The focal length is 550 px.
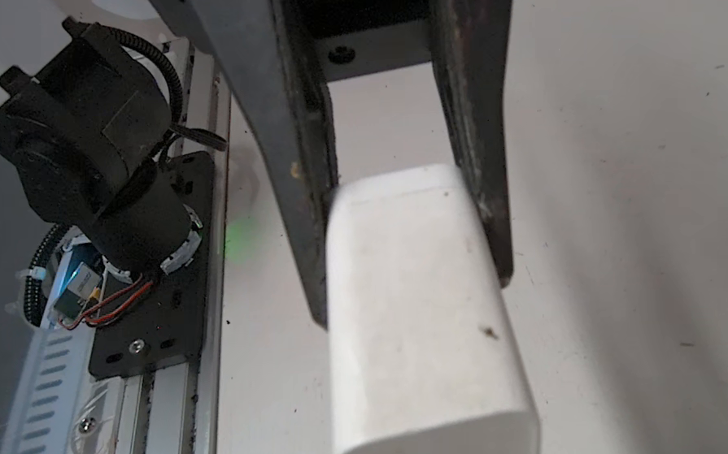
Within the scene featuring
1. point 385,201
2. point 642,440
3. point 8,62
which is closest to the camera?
point 385,201

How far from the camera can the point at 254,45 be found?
0.109m

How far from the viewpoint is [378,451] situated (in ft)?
0.252

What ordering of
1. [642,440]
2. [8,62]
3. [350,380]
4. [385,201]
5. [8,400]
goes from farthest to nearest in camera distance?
[8,400] → [8,62] → [642,440] → [385,201] → [350,380]

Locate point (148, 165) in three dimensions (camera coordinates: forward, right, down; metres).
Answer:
(0.405, -0.139, -0.036)

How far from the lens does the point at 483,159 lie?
0.107 m

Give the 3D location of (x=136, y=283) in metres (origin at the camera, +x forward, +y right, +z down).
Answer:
(0.417, -0.155, 0.040)

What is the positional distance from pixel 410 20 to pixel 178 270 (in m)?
0.323

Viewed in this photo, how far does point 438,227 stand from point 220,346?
0.317 metres

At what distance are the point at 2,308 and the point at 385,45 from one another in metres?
0.417

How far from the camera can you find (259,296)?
0.406m

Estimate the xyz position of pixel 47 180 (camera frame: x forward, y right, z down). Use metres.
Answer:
(0.347, -0.172, -0.022)

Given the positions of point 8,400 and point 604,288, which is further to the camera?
point 8,400

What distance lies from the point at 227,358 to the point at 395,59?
267mm

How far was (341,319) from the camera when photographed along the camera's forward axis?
0.091 meters

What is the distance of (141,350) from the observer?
14.95 inches

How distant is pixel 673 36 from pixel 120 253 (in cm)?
49.5

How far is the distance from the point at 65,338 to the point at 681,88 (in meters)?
0.511

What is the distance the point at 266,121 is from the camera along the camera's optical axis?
10.9 cm

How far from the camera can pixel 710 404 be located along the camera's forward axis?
268 millimetres

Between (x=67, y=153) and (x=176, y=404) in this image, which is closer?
(x=67, y=153)

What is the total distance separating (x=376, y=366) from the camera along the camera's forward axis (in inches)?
3.24

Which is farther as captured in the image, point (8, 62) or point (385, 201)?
point (8, 62)
